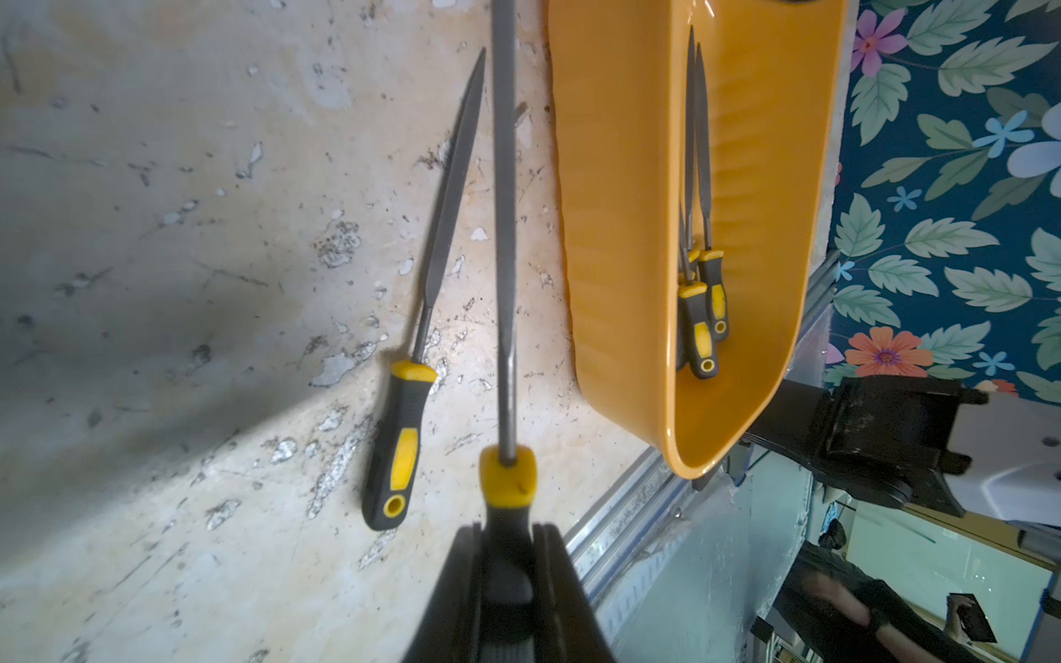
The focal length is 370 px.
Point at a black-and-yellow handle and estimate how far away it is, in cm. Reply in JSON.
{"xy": [395, 452], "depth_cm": 13.8}
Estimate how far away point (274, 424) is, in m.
0.12
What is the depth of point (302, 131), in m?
0.11
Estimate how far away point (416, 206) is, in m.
0.14
